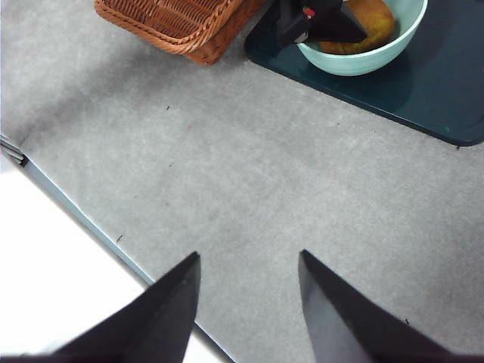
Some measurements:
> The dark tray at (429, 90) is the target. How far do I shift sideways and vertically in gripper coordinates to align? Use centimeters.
16.5 cm to the right, 3.6 cm up.
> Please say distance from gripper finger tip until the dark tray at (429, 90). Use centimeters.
About 27.6 cm.
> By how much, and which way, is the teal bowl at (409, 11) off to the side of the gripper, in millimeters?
146 mm to the right.
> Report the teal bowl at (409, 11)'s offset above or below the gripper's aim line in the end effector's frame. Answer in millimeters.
103 mm up.
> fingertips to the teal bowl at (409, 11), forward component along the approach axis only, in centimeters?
About 24.1 cm.
